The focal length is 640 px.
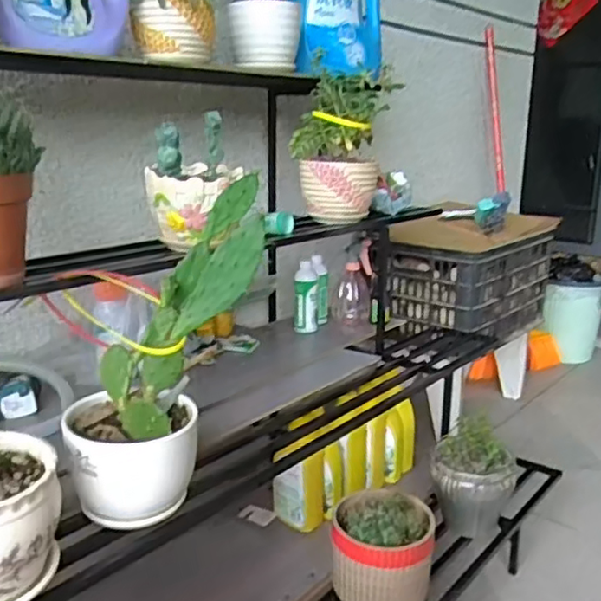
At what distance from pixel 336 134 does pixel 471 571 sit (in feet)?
2.476

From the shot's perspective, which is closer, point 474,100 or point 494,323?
point 494,323

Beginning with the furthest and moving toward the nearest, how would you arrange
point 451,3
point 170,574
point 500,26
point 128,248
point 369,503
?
point 500,26 > point 451,3 > point 128,248 > point 170,574 > point 369,503

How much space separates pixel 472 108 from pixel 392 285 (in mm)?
648

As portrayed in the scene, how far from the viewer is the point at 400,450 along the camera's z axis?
1.182 m

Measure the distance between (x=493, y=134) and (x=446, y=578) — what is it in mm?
1266

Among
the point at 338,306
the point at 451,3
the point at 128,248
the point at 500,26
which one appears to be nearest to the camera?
the point at 128,248

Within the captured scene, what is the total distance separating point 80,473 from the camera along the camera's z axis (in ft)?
2.074

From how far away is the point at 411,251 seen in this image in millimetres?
1430

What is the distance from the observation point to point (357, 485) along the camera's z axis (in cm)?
109.9

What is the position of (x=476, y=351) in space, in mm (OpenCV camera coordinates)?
(356, 102, 1303)

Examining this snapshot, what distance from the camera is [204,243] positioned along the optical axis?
698 mm

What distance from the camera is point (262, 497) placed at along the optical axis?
1122 mm

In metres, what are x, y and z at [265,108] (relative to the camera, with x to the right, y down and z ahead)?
(-0.069, -0.379, 1.274)

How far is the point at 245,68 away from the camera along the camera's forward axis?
3.679 feet

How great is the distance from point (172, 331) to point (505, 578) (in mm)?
799

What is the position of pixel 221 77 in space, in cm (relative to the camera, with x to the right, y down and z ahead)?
(-13.9, -39.0, 112.7)

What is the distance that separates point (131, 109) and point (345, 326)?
59.0 cm

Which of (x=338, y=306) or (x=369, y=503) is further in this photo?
(x=338, y=306)

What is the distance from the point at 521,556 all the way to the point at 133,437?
810 mm

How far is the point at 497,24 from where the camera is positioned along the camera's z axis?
187.7 cm

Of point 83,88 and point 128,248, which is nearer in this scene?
point 83,88

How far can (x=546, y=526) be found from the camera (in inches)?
47.29
